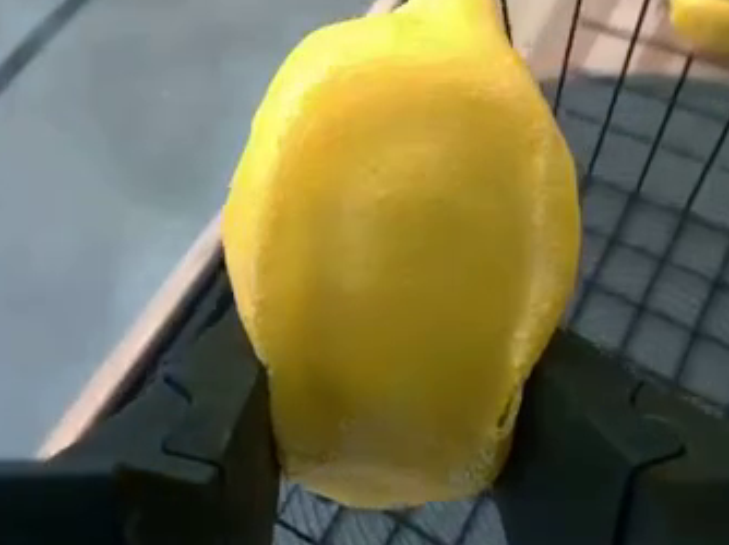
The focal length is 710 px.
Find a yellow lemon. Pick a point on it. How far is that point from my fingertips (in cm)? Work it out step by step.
Where the fingertips would meet: pixel (391, 325), depth: about 11.0 cm
Yellow lemon: pixel (402, 240), depth: about 8.0 cm
Ahead = object depth - fingertip depth = 8.0 - 11.0 = -3.0 cm
Right of the fingertips: about -0.1 cm
Down from the fingertips: about -1.5 cm
Straight-line distance = sqrt(ahead^2 + right^2 + down^2) = sqrt((-3.0)^2 + (-0.1)^2 + (-1.5)^2) = 3.4 cm
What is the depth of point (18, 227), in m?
1.499
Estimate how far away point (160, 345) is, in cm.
36.1
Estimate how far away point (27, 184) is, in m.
1.559
